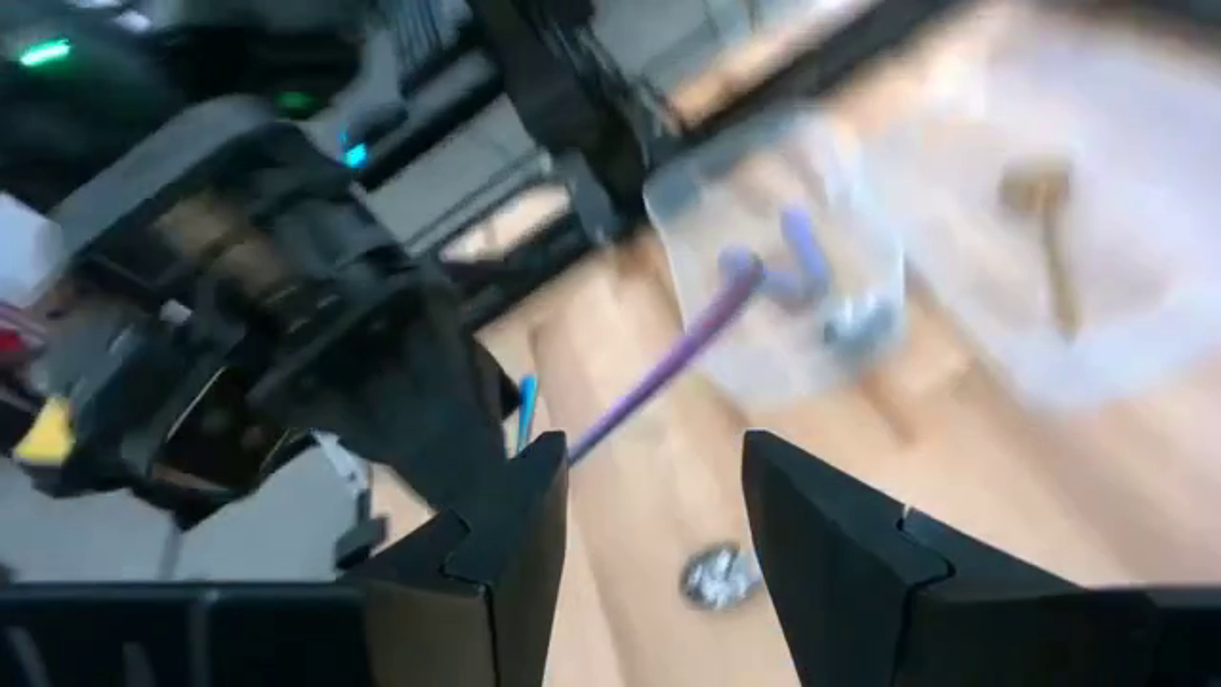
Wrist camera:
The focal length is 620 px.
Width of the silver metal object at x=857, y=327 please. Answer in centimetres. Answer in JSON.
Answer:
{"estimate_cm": 4.3}
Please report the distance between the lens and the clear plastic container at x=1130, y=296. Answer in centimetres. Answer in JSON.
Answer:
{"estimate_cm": 34.9}
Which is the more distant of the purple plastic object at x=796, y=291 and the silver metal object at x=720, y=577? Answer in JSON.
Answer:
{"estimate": "purple plastic object"}
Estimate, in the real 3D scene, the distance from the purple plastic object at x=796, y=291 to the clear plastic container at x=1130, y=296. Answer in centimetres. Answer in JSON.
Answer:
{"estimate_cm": 19.7}
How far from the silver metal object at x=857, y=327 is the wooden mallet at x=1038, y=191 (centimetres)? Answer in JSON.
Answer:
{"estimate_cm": 15.6}
